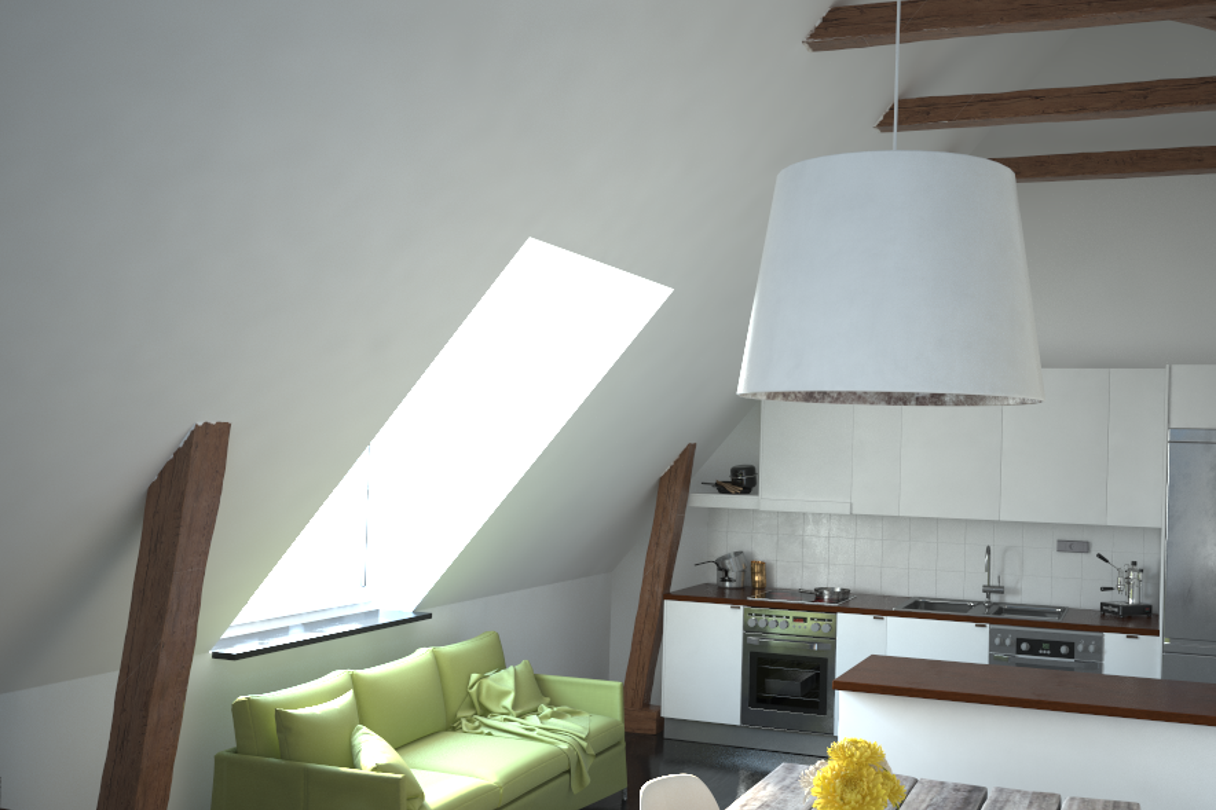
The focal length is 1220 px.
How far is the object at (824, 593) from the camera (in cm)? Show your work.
Opposite edges: (798, 592), (851, 594)
True span ≈ 33.0 cm
Span in the image = √((851 - 798)² + (594 - 592)²) = 53 px
Distance from the camera = focal length × true span / span in the image = 1220 × 33.0 / 53 = 759.6 cm
